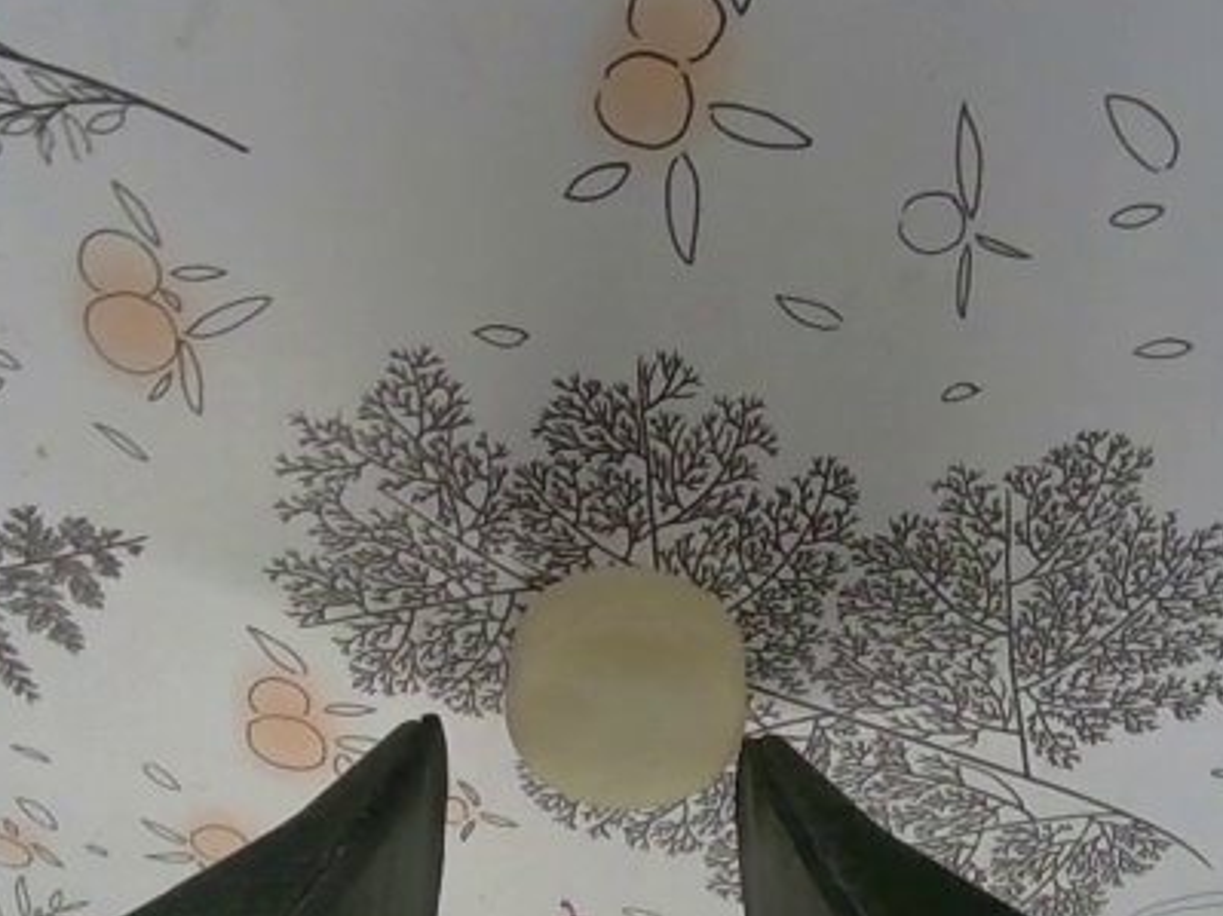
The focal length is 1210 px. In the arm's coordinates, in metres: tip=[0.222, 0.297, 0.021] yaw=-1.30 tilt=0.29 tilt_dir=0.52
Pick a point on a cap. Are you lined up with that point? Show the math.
Cap: pixel (629, 690)
Going straight down, the gripper lands at: (589, 750)
Offset right in the picture ≈ 0.004 m
Offset up in the picture ≈ 0.012 m
Picture right, in the arm's axes = (cos(yaw), sin(yaw)) = (cos(-1.30), sin(-1.30)) = (0.267, -0.964)
Picture up, in the arm's axes = (-sin(yaw), cos(yaw)) = (0.964, 0.267)
Move = offset right · picture right + offset up · picture up = 0.004 · (0.267, -0.964) + 0.012 · (0.964, 0.267) = (0.013, -0.001) m
Goal = tip + move = (0.222, 0.297) + (0.013, -0.001) = (0.235, 0.296) m
Distance to move = √(0.013² + (-0.001)²) = 0.013 m
Lined up (within 0.02 m)? 0.013 < 0.02, so yes
